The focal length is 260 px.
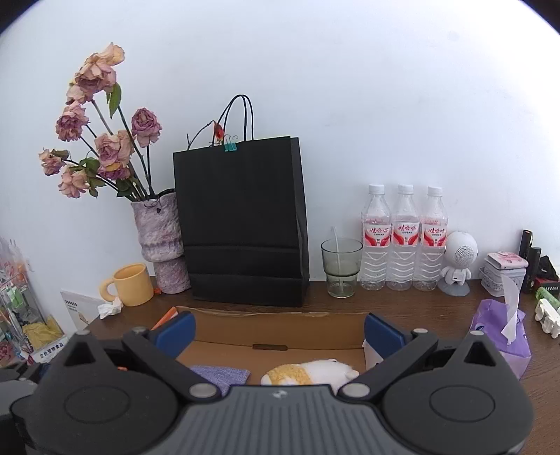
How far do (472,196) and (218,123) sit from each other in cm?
57.3

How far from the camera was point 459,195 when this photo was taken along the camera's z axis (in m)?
0.469

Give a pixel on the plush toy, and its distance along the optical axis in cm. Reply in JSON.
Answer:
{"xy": [312, 373], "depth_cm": 28.6}

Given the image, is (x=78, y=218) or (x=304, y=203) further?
(x=78, y=218)

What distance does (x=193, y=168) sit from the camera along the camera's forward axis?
1.570ft

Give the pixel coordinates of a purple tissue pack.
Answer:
(504,333)

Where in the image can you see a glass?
[341,268]

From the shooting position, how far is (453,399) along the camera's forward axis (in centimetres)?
4.5

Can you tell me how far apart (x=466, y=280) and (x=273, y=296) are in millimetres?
475

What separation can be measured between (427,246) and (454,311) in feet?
0.483

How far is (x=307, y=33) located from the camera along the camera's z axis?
0.407 m

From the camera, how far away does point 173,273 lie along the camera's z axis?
591 mm

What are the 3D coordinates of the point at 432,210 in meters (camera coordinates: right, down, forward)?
(0.306, -0.085, 0.459)

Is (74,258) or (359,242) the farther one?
(74,258)

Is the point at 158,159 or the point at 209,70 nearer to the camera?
the point at 209,70

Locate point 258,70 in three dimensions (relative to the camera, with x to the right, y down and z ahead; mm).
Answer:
(-49, -395, 463)

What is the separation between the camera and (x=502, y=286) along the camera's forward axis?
0.422 meters

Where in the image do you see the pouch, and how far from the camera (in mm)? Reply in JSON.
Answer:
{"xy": [221, 376], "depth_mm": 326}

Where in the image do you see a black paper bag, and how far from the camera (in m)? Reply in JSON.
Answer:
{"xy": [242, 224], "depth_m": 0.491}

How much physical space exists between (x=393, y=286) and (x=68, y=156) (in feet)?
2.782

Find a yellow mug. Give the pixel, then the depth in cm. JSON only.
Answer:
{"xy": [131, 285], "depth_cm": 54.5}

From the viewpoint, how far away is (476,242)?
494 mm

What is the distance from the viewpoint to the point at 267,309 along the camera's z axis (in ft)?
1.731
